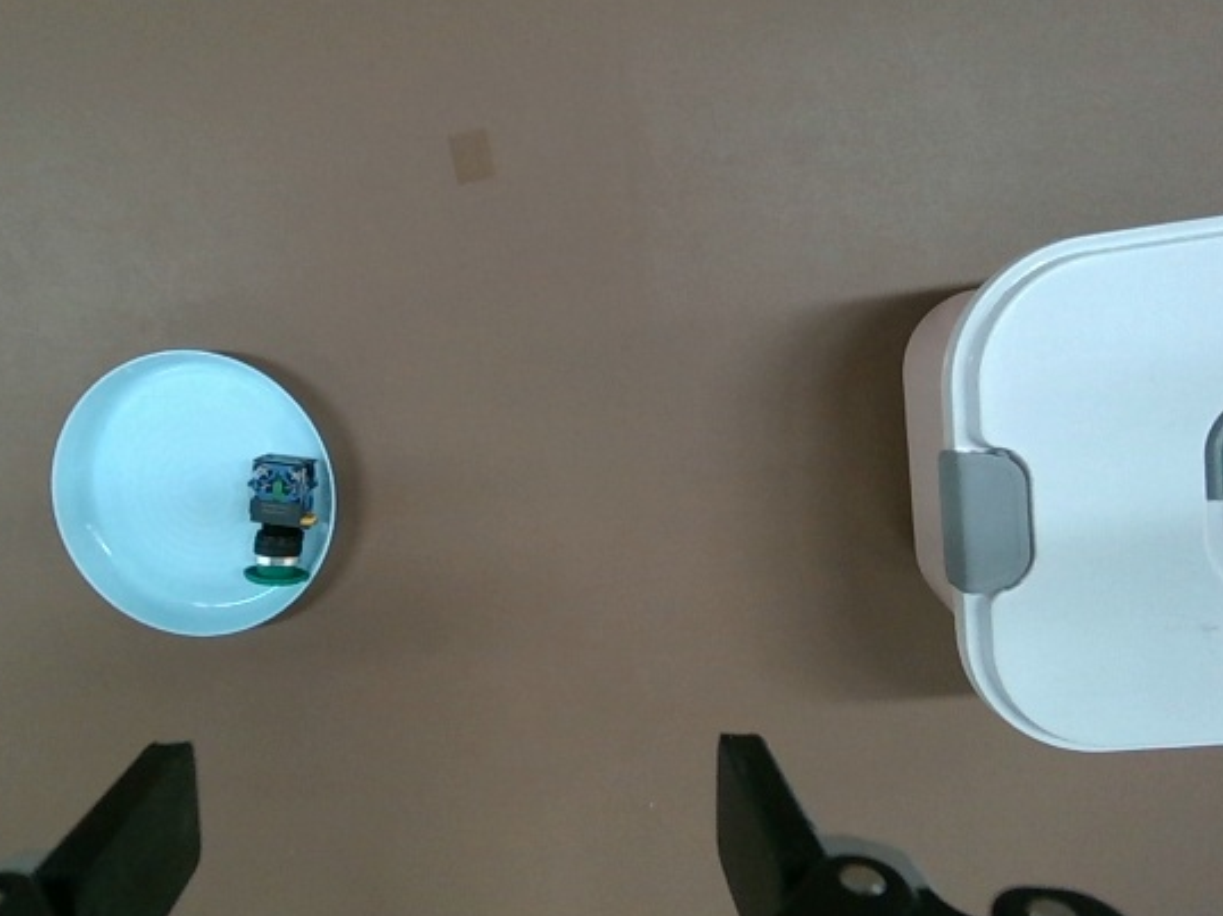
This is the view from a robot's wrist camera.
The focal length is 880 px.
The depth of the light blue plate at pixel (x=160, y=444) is 56.7 centimeters.
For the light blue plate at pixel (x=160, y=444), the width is 18.2 centimeters.
